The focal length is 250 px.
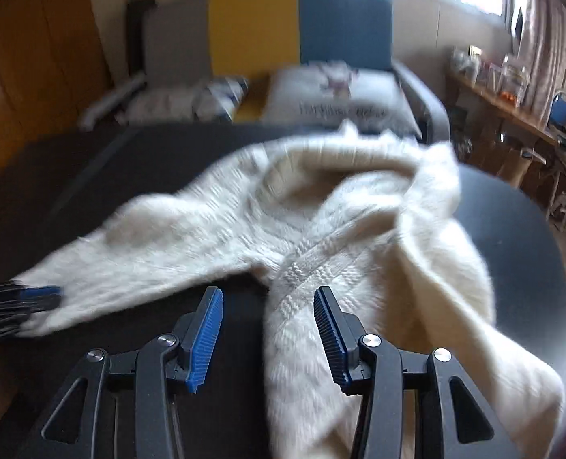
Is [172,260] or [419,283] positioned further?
[172,260]

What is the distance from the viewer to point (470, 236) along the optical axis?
248mm

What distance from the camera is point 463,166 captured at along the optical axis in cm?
33.9

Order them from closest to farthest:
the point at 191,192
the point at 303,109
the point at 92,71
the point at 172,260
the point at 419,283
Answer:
the point at 419,283 → the point at 172,260 → the point at 191,192 → the point at 303,109 → the point at 92,71

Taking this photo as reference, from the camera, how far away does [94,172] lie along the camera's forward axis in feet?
1.20

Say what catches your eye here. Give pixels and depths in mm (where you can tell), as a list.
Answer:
- printed pillow (335, 96): 698 mm
- table (513, 242)
- cluttered wooden shelf (513, 105)

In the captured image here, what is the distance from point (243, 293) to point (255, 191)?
124mm

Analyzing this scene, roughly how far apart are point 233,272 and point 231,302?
2.9cm

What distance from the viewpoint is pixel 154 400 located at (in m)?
0.05

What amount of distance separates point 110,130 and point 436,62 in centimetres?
139.6

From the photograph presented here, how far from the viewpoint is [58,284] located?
0.666ft

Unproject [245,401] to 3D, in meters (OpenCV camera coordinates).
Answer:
(-0.026, 0.134, 0.158)

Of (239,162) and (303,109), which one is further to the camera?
(303,109)

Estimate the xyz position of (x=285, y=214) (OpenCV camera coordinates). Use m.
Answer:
(0.002, -0.016, 0.267)

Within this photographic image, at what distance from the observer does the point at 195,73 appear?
0.90 meters

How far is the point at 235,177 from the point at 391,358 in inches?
10.87

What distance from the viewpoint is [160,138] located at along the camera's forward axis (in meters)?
0.41

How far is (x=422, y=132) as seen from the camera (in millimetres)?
673
